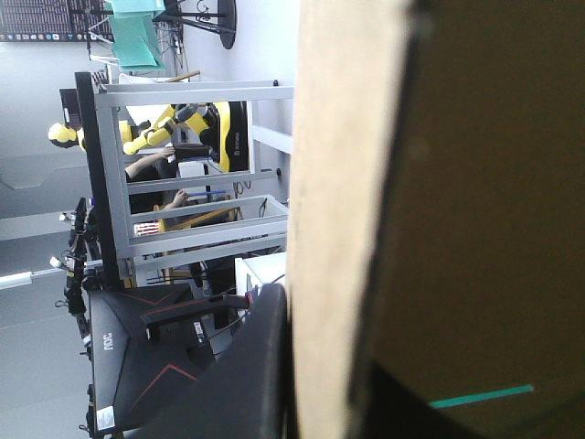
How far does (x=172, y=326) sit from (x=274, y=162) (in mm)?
1739

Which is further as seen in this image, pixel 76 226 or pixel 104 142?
pixel 76 226

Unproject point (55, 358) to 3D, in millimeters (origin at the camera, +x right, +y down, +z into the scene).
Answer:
(-1916, 1323, 3753)

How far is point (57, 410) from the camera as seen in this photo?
3.38m

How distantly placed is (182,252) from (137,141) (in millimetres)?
1743

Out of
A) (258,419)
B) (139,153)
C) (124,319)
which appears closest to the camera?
(258,419)

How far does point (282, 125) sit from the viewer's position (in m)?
2.81

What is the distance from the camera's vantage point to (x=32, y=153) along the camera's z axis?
512.6 centimetres

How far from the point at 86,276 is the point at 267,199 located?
149.1 cm

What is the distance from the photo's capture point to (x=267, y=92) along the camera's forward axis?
6.562 ft

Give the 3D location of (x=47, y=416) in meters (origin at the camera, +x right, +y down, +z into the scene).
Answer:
(-1.769, 1.609, 3.342)

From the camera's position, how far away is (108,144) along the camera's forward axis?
1684 millimetres

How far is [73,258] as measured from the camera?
6.490 feet

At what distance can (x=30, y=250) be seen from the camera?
493.0 centimetres

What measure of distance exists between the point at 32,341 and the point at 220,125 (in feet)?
8.08

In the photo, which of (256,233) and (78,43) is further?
(78,43)

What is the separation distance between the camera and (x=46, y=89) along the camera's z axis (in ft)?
15.93

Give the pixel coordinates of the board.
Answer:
(344, 137)
